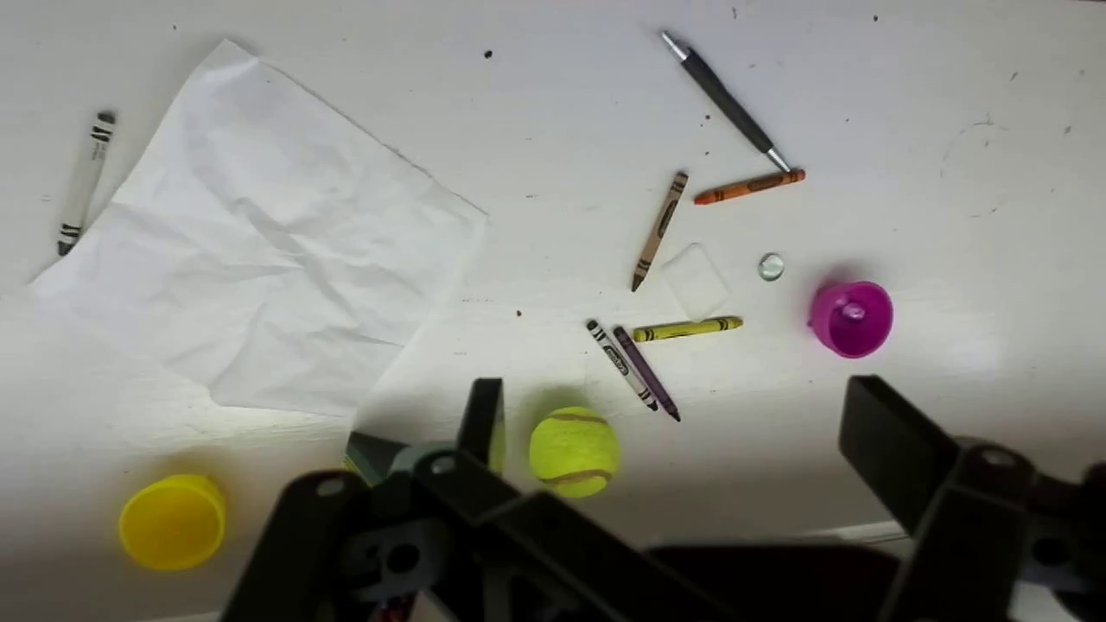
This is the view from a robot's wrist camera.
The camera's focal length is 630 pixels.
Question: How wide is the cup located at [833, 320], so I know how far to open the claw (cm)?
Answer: 6 cm

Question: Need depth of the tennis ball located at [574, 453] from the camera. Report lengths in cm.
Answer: 42 cm

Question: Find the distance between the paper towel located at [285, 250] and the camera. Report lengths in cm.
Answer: 41 cm

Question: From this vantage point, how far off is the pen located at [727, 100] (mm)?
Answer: 451 mm

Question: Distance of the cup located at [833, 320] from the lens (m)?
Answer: 0.51 m

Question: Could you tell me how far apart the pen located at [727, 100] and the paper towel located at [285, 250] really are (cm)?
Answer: 32 cm

